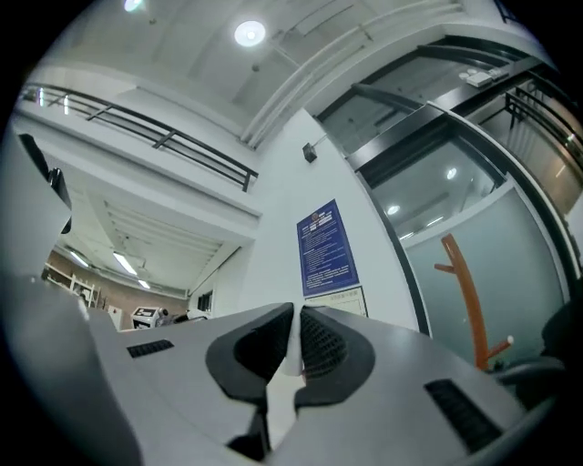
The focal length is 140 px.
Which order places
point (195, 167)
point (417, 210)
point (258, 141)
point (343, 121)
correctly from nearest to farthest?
1. point (417, 210)
2. point (195, 167)
3. point (343, 121)
4. point (258, 141)

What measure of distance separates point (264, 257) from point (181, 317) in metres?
0.82

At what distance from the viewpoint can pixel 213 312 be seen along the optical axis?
1763 mm

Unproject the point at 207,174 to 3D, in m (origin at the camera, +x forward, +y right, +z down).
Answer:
(1.154, -0.870, -0.596)

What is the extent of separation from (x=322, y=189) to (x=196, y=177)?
112.3 cm

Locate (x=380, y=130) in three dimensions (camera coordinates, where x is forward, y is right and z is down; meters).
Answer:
(1.171, 0.935, -1.159)

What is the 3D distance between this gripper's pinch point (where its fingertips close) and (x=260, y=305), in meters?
0.97

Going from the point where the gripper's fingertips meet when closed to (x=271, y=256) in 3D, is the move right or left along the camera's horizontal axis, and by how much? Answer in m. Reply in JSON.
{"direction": "left", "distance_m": 0.181}

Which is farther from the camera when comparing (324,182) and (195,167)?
(195,167)

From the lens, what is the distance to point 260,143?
2.56m

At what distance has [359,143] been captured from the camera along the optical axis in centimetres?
133.1

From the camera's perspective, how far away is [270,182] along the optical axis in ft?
5.20

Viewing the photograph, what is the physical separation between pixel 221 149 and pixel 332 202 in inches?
94.96

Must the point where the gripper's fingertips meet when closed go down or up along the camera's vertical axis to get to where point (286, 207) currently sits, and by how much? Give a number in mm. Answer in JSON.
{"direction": "up", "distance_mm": 276}

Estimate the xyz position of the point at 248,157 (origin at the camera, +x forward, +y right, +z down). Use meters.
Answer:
(2.442, -0.945, -1.546)

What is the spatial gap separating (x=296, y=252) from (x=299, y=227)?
161 millimetres

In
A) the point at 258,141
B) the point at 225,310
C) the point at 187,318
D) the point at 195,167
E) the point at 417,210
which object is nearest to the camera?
the point at 187,318

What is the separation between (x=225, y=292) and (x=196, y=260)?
1277mm

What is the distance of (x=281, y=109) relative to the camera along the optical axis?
6.543ft

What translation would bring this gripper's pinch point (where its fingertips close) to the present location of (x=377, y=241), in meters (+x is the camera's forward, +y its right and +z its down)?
(0.389, 0.327, -0.026)

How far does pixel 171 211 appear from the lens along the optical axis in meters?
0.92

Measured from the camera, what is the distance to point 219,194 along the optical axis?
118.0cm

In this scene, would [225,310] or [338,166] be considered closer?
[338,166]

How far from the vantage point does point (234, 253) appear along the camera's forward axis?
5.675 feet

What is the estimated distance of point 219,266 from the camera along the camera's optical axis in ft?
6.61

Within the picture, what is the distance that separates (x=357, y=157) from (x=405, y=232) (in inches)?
28.02

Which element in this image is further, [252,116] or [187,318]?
[252,116]
